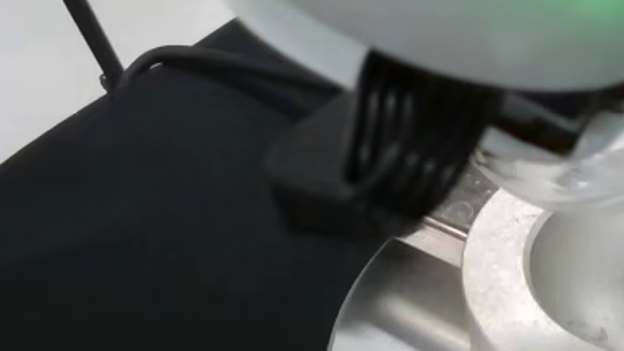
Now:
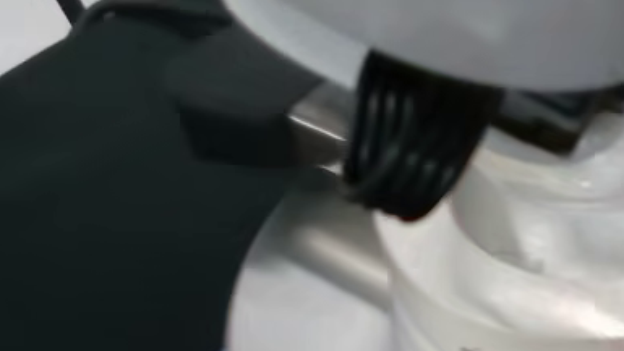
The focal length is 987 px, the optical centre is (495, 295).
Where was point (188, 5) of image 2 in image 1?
[237, 58]
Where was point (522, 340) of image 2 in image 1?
out of view
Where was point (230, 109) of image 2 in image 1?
[325, 191]
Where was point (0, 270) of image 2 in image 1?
[68, 315]
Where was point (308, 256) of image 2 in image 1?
[391, 322]
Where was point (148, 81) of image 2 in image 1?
[199, 132]
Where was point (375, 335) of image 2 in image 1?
out of view
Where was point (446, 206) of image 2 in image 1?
[530, 288]
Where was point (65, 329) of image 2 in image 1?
out of view
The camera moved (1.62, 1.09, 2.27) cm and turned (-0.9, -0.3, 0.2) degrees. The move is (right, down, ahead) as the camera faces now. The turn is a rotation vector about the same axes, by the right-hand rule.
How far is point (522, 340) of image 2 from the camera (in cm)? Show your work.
In image 1: out of view, so can't triangulate
Depth by eye ~ 15.5 cm
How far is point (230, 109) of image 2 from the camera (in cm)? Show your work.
In image 1: (325, 191)
Lens distortion: small
With the camera's turn undone = (325, 191) rotated by (0.9, 0.3, -0.2) degrees = (330, 176)
Parallax in x = 330 - 230 = 100 px
Pixels from centre = 330 - 495 = -165 px
Depth = (focal length * move right - pixels from centre * move ahead) / parallax = (987 * 1.62 - (-165) * 2.27) / 100 = (1598.94 - (-374.55)) / 100 = 1973.49 / 100 = 19.7 cm
